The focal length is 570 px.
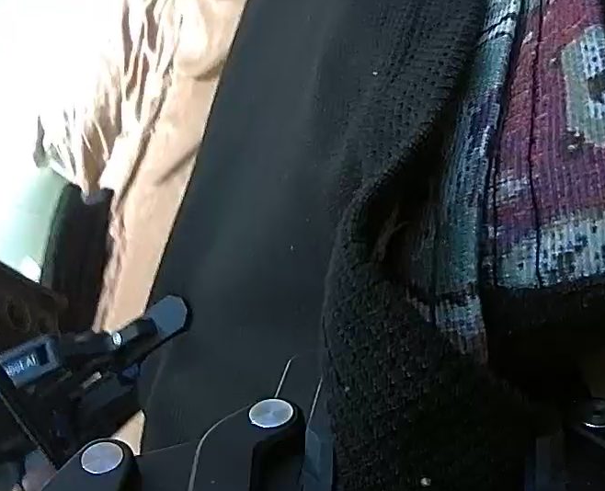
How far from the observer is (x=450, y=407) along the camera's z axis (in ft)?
0.25

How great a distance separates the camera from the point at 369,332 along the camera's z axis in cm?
8.3

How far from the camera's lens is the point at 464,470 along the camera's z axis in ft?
0.25

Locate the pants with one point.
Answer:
[347,57]

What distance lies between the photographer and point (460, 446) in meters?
0.08

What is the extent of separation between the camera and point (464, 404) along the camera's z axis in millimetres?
77

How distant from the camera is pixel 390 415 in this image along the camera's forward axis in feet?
0.26

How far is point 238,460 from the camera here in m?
0.08

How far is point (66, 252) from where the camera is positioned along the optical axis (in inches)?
33.99
